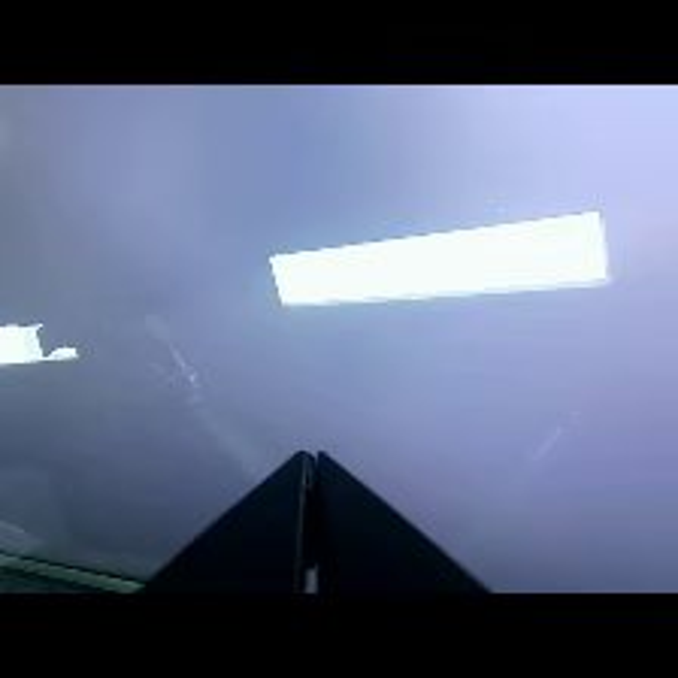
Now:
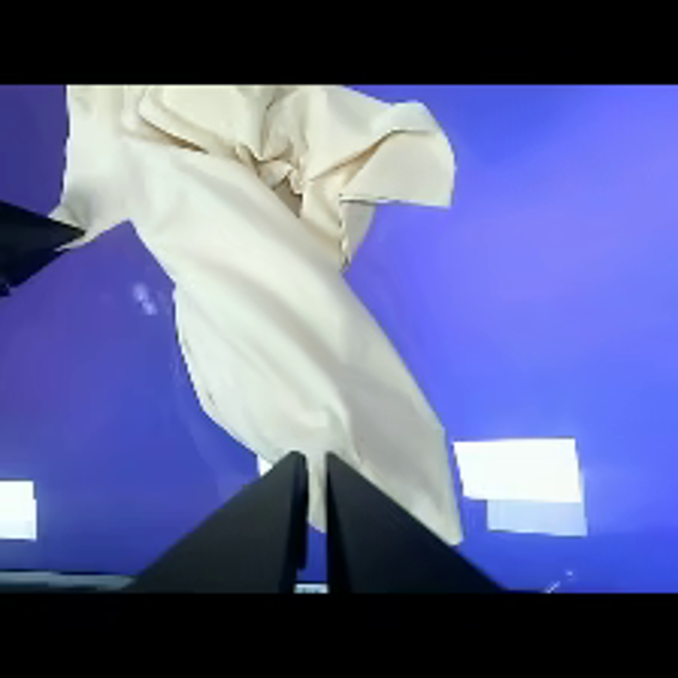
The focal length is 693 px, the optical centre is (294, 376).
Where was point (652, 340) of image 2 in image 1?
[559, 378]
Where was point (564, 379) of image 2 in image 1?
[453, 420]
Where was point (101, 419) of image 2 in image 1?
out of view
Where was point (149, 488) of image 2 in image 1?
[49, 498]
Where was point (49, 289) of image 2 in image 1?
out of view
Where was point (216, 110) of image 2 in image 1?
out of view
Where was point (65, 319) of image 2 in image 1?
out of view
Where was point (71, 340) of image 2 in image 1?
out of view
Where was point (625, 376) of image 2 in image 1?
[527, 422]
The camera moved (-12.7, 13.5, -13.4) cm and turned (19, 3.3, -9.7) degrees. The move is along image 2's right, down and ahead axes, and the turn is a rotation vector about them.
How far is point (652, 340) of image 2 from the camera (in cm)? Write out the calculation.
Match in image 1: (559, 378)
Lens distortion: small
With the camera's turn undone = (559, 378) rotated by (-19, -3.3, 9.7) degrees = (506, 658)
Parallax in y = 658 - 340 = 318 px
Pixels from centre = 658 - 376 = 282 px
Depth = (focal length * move down - pixels from centre * move ahead) / parallax = (693 * 13.5 - 282 * (-13.4)) / 318 = (9355.5 - (-3778.8)) / 318 = 13134.3 / 318 = 41.3 cm
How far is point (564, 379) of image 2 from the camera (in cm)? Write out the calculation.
Match in image 1: (453, 420)
Lens distortion: small
With the camera's turn undone = (453, 420) rotated by (-19, -3.3, 9.7) degrees = (392, 688)
Parallax in y = 688 - 379 = 309 px
Pixels from centre = 688 - 376 = 312 px
Depth = (focal length * move down - pixels from centre * move ahead) / parallax = (693 * 13.5 - 312 * (-13.4)) / 309 = (9355.5 - (-4180.8)) / 309 = 13536.3 / 309 = 43.8 cm
